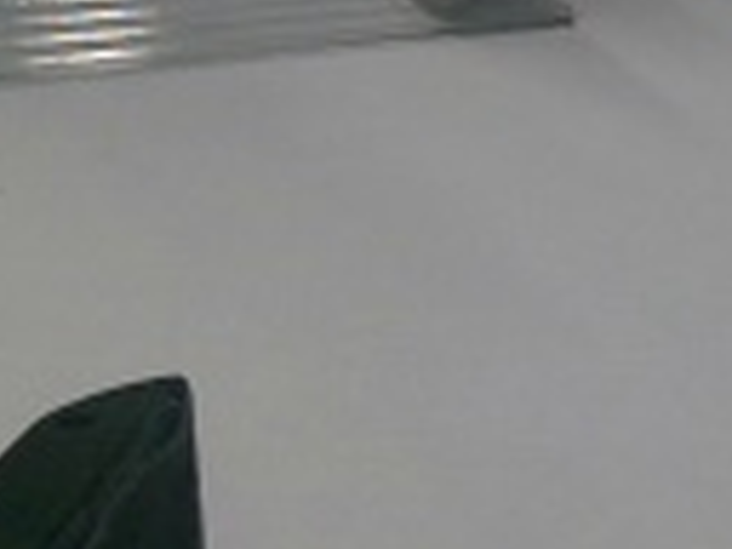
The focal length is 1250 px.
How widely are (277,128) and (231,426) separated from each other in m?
0.111

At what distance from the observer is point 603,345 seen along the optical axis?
0.922ft

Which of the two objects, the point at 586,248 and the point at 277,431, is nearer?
the point at 277,431

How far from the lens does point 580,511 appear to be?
237 mm

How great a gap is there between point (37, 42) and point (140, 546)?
271mm

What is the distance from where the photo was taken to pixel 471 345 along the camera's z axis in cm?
27.2

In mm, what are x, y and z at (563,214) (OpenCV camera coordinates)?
(52, -15, 323)

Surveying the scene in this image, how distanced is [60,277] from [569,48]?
0.202 meters

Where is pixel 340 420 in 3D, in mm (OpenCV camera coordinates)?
(-4, 29, 246)

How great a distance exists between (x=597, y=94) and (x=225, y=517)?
212mm

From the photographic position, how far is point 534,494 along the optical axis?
239mm

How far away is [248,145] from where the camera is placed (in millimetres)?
321

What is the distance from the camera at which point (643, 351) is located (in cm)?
28.2

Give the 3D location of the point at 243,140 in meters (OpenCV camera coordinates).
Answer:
(-0.029, -0.033, 0.322)

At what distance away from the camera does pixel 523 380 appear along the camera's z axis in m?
0.266

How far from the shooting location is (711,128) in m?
0.380

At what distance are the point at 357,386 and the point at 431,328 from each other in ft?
0.090

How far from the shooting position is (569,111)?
0.370m

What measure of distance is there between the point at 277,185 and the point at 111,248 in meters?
0.049
